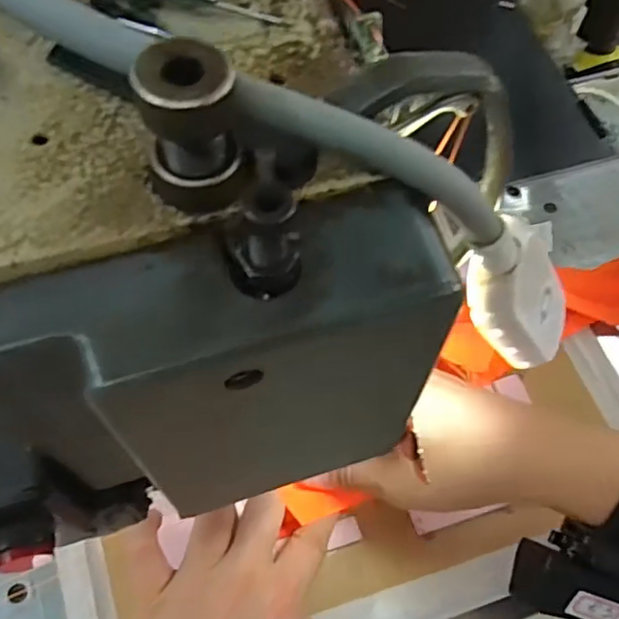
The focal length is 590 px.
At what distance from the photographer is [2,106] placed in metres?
0.138

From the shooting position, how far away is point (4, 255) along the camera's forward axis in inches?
4.60

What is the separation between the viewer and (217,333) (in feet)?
0.382

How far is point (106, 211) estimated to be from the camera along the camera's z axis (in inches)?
4.87

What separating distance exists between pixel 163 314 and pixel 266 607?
18.1 cm

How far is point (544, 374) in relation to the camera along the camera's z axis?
37.3cm

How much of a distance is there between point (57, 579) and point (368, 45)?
28.5 centimetres

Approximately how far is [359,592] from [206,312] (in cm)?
24.7

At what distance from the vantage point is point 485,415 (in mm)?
263

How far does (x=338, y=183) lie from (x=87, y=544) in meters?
0.260

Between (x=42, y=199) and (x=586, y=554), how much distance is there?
10.47 inches

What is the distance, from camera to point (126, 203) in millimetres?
125

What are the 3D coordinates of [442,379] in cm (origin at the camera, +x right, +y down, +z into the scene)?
(6.3, 3.5, 27.7)

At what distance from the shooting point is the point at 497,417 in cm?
26.3

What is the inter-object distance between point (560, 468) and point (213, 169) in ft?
0.666

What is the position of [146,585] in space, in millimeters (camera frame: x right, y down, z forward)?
(-73, 123, 246)

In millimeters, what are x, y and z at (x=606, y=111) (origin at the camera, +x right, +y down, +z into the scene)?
(291, -187, 615)

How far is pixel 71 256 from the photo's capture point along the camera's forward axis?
0.120m
